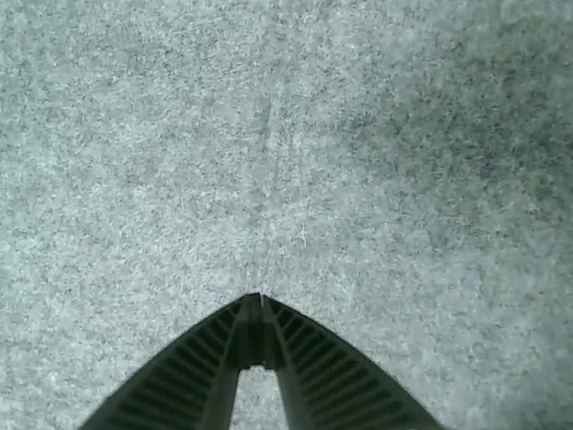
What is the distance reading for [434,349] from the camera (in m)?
0.22

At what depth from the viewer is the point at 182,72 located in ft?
0.73

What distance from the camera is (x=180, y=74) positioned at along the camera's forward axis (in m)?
0.22

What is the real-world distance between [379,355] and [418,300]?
3.2 cm

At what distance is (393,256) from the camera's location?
216 millimetres

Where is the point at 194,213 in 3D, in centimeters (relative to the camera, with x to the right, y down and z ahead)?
(-4.5, -0.1, 22.9)

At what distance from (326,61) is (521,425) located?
0.19m

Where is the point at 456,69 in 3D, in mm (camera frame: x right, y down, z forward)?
(73, -62, 203)

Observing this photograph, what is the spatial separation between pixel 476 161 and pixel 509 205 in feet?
0.08

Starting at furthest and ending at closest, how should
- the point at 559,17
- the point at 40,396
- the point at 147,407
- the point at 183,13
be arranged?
the point at 40,396 → the point at 183,13 → the point at 559,17 → the point at 147,407

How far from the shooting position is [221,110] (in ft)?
0.72

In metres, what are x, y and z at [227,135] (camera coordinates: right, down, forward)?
(-0.028, -0.037, 0.221)

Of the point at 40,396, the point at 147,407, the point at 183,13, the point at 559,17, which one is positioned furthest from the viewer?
the point at 40,396

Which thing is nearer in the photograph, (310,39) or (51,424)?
(310,39)

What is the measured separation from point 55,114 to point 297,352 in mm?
192

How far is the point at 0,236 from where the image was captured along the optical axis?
0.812 ft

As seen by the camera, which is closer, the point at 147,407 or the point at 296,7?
the point at 147,407

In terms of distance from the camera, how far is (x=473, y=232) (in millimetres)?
210

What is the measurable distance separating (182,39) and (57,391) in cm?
19.6

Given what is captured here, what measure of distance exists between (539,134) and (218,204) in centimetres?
14.7

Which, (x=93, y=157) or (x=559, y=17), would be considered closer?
(x=559, y=17)

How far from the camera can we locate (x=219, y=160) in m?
0.22

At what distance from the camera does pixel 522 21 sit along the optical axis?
196 millimetres
